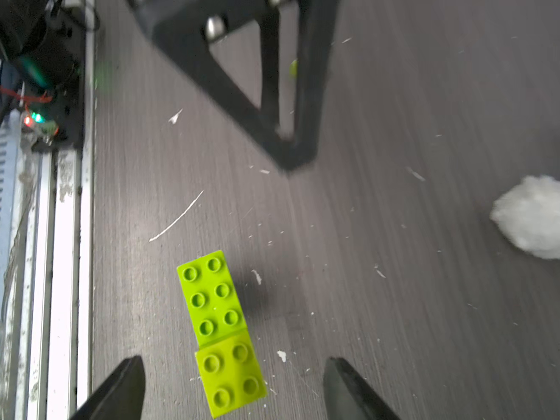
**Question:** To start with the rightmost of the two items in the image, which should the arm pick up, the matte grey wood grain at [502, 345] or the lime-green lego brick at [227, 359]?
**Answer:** the matte grey wood grain

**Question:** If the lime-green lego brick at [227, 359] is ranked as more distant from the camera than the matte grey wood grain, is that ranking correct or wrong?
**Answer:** wrong

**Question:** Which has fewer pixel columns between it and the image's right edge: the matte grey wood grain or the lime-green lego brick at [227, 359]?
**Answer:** the matte grey wood grain

